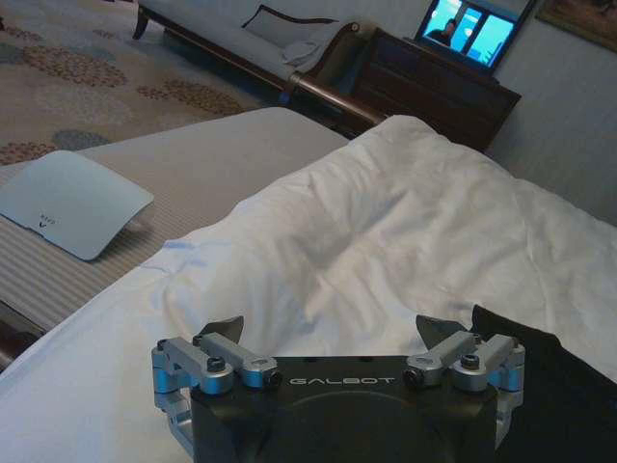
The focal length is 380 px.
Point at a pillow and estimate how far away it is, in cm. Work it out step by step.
Position in the image: (299, 52)
Endpoints: (283, 62), (313, 42)
Span in the image = √((313 − 283)² + (62 − 42)²) = 36 px
Actual span ≈ 26.6 cm
Distance = focal length × actual span / span in the image = 380 × 26.6 / 36 = 280.8 cm
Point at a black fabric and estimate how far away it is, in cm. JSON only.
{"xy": [555, 400], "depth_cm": 38.8}
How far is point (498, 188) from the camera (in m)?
1.103
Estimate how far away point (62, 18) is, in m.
2.824
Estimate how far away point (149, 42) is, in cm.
319.7
